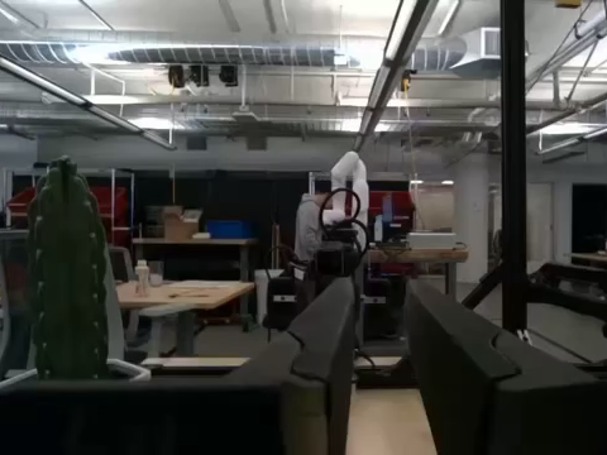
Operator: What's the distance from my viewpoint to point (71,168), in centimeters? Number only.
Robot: 43.4
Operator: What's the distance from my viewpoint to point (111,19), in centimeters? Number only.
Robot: 347.1
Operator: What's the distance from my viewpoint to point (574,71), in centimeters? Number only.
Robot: 365.8
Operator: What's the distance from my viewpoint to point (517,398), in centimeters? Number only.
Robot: 5.0
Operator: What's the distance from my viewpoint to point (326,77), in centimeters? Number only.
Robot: 419.5
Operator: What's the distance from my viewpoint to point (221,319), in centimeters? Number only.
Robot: 437.0
